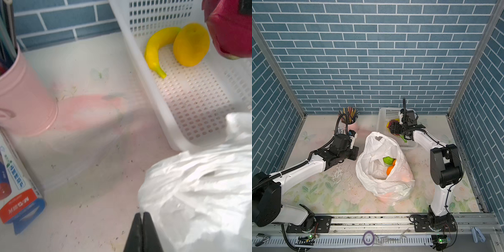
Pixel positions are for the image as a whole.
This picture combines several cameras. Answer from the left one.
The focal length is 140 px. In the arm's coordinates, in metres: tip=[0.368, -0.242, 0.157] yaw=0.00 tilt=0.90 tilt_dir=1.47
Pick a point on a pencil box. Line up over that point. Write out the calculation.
Pencil box: at (4, 174)
Spot straight below the gripper: (127, 212)
Offset right in the image ≈ -0.189 m
Offset up in the image ≈ 0.050 m
Image right, in the arm's axes = (cos(yaw), sin(yaw)) = (cos(0.00), sin(0.00)) = (1.000, 0.000)
Image up, in the arm's axes = (-sin(yaw), cos(yaw)) = (0.000, 1.000)
Move = offset right × image right + offset up × image up = -0.189 × (1.000, 0.000) + 0.050 × (0.000, 1.000) = (-0.189, 0.050) m
New position = tip + move = (0.368, -0.242) + (-0.189, 0.050) = (0.179, -0.192) m
Length of the move = √((-0.189)² + 0.050²) = 0.196 m
Already lined up (within 0.02 m)? 0.196 ≥ 0.02, so no
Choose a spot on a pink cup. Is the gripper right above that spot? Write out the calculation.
Pink cup: at (16, 96)
Spot straight below the gripper: (127, 212)
Offset right in the image ≈ -0.156 m
Offset up in the image ≈ 0.133 m
Image right, in the arm's axes = (cos(yaw), sin(yaw)) = (cos(0.00), sin(0.00)) = (1.000, 0.000)
Image up, in the arm's axes = (-sin(yaw), cos(yaw)) = (0.000, 1.000)
Move = offset right × image right + offset up × image up = -0.156 × (1.000, 0.000) + 0.133 × (0.000, 1.000) = (-0.156, 0.133) m
New position = tip + move = (0.368, -0.242) + (-0.156, 0.133) = (0.212, -0.109) m
Length of the move = √((-0.156)² + 0.133²) = 0.205 m
Lined up (within 0.02 m)? 0.205 ≥ 0.02, so no
